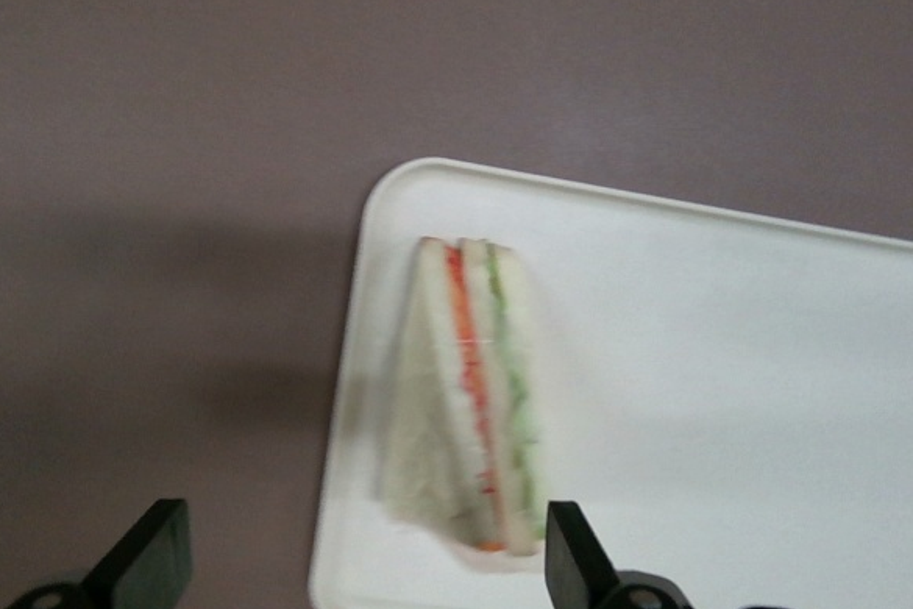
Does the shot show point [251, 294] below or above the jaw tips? above
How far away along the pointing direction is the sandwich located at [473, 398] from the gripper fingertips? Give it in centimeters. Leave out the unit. 8.4
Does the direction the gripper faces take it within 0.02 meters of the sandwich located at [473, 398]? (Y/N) N
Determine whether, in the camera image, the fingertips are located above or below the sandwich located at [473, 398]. below
